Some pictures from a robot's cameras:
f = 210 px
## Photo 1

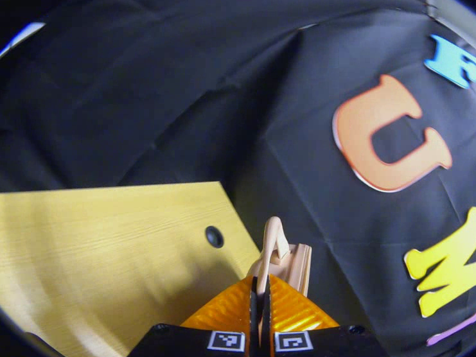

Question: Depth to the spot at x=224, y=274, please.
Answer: Looks like 33.6 centimetres.

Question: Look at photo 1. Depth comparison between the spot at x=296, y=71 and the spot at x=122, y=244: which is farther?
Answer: The more distant is the spot at x=296, y=71.

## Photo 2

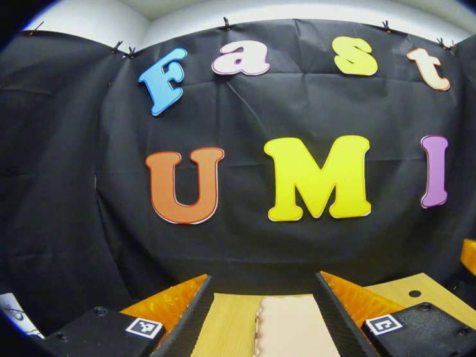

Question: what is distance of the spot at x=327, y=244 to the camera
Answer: 58.8 centimetres.

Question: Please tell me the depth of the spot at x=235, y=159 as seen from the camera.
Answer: It's about 66.3 centimetres away.

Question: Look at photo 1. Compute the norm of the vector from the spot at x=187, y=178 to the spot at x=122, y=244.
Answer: Looks like 37.1 centimetres.

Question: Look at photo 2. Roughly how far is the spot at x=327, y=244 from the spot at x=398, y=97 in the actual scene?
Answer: Estimated: 67.2 centimetres.

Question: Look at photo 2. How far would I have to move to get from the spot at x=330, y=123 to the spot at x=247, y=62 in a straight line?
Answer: Straight line: 39.6 centimetres.

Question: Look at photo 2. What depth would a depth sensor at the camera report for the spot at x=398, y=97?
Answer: About 51.7 centimetres from the camera.

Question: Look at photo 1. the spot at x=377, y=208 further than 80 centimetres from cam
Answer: No

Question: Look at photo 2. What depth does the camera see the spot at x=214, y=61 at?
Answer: The camera is 67.3 centimetres from the spot at x=214, y=61.

